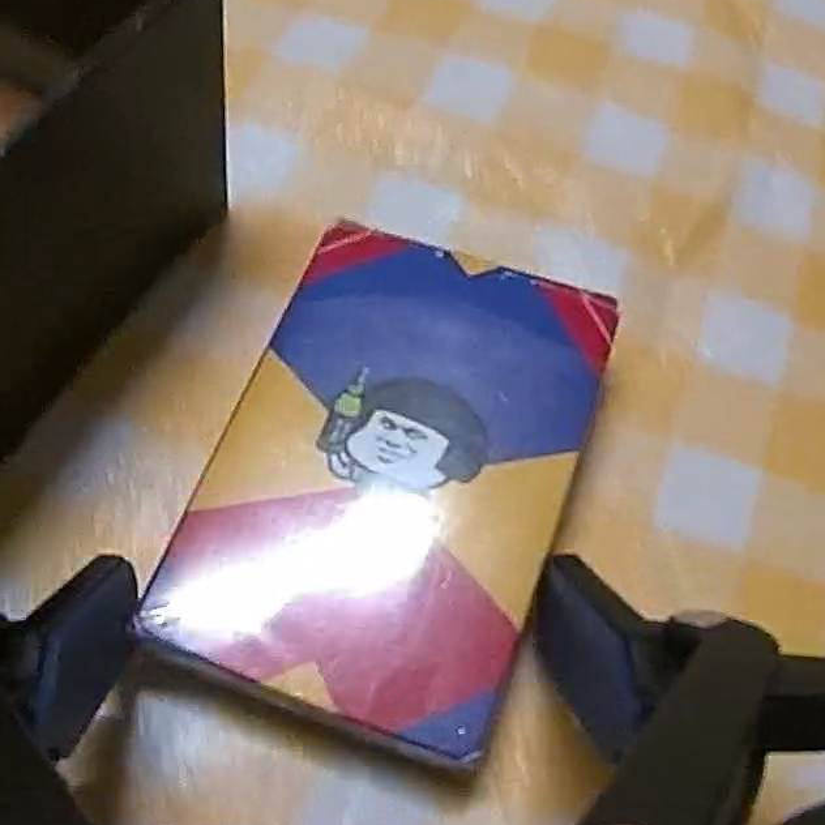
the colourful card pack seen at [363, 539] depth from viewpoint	13 cm.
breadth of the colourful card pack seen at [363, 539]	5 cm.
